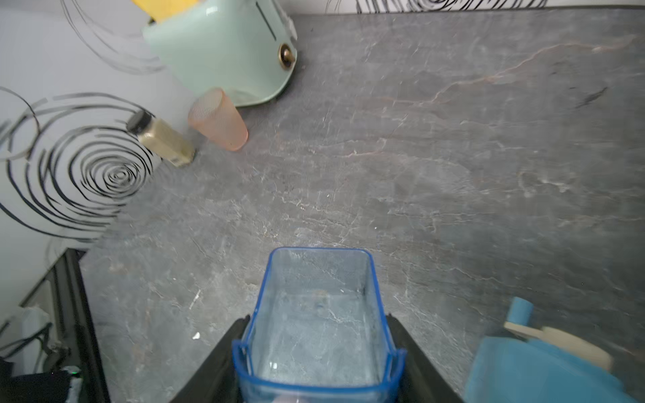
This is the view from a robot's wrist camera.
How far would I have to move to get from the small bottle @ (x=163, y=138) to the pink cup @ (x=217, y=119) in a straight line? Use centimetres.
13.2 centimetres
How much is the width of the small bottle? Use centimetres.
5.3 centimetres
